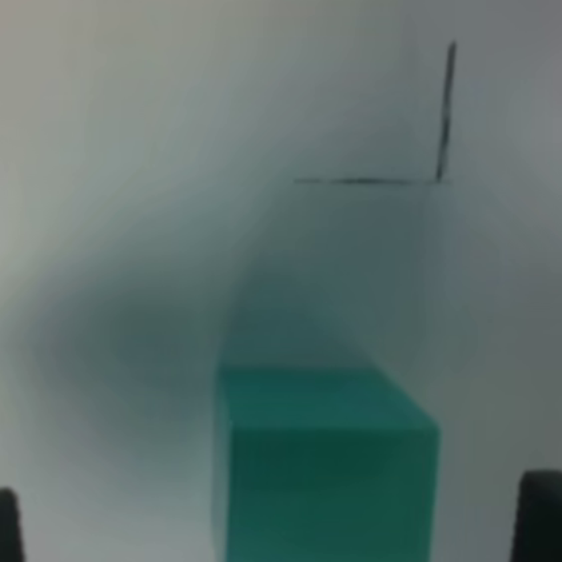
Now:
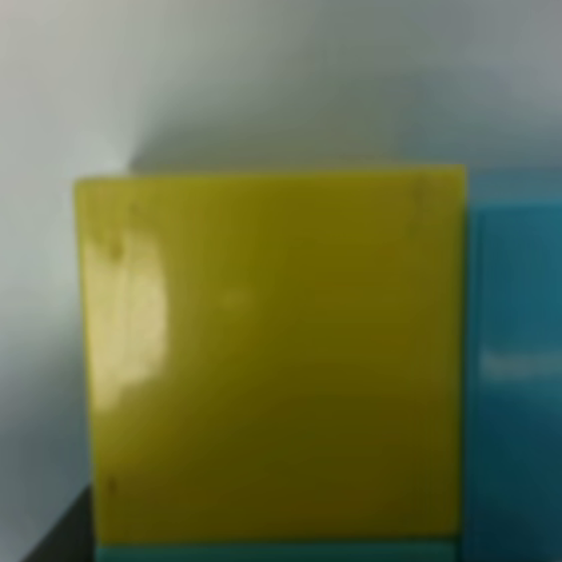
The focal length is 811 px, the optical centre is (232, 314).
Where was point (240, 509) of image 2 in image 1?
out of view
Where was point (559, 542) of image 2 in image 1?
on the gripper
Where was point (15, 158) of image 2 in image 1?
out of view
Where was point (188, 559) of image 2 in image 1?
out of view
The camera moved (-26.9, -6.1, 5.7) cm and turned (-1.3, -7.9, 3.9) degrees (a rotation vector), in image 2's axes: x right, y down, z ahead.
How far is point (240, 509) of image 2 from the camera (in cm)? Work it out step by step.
Match in image 1: out of view, so can't triangulate
Depth by eye ≈ 9.2 cm
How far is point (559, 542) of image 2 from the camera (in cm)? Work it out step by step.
Match in image 1: it moves with the camera, so can't triangulate
Depth by eye ≈ 9.4 cm
